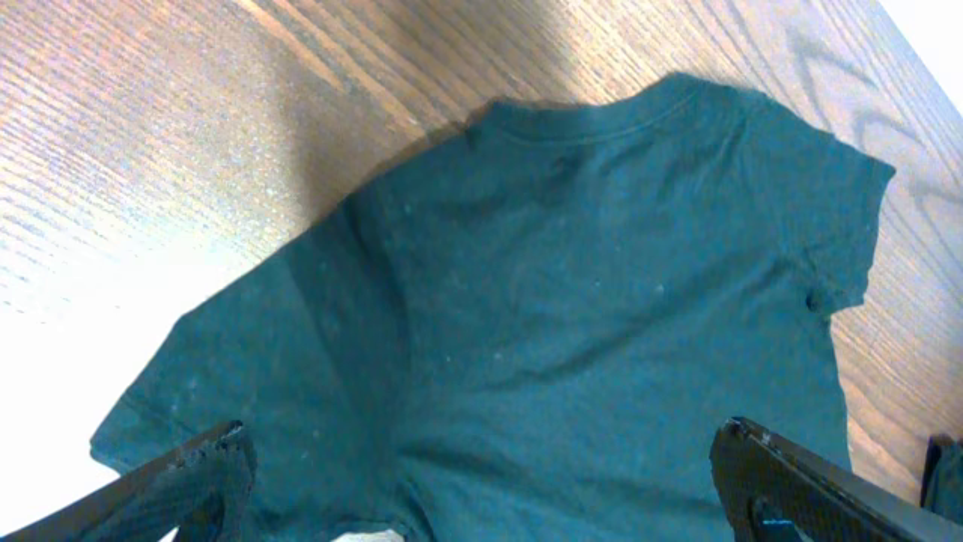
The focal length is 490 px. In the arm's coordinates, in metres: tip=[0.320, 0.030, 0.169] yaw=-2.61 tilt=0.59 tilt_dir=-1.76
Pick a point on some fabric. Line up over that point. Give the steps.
Fabric: pixel (483, 360)
Where the gripper would land: (344, 325)
Error right in the picture ≈ 0.081 m
Error up in the picture ≈ -0.024 m
Picture right, in the arm's axes = (cos(yaw), sin(yaw)) = (cos(-2.61), sin(-2.61)) = (-0.862, -0.507)
Picture up, in the arm's axes = (-sin(yaw), cos(yaw)) = (0.507, -0.862)
Move = error right * picture right + error up * picture up = 0.081 * (-0.862, -0.507) + (-0.024) * (0.507, -0.862) = (-0.082, -0.020) m
New position = tip + move = (0.320, 0.030) + (-0.082, -0.020) = (0.238, 0.010) m
Distance to move = sqrt((-0.082)^2 + (-0.020)^2) = 0.084 m
Lined up already (within 0.02 m)? 0.084 >= 0.02, so no
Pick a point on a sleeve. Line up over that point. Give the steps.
Sleeve: pixel (820, 181)
Where the gripper would land: (344, 325)
Error right in the picture ≈ 0.387 m
Error up in the picture ≈ 0.105 m
Picture right, in the arm's axes = (cos(yaw), sin(yaw)) = (cos(-2.61), sin(-2.61)) = (-0.862, -0.507)
Picture up, in the arm's axes = (-sin(yaw), cos(yaw)) = (0.507, -0.862)
Move = error right * picture right + error up * picture up = 0.387 * (-0.862, -0.507) + 0.105 * (0.507, -0.862) = (-0.280, -0.287) m
New position = tip + move = (0.320, 0.030) + (-0.280, -0.287) = (0.040, -0.257) m
Distance to move = sqrt((-0.280)^2 + (-0.287)^2) = 0.401 m
Lined up already (within 0.02 m)? 0.401 >= 0.02, so no
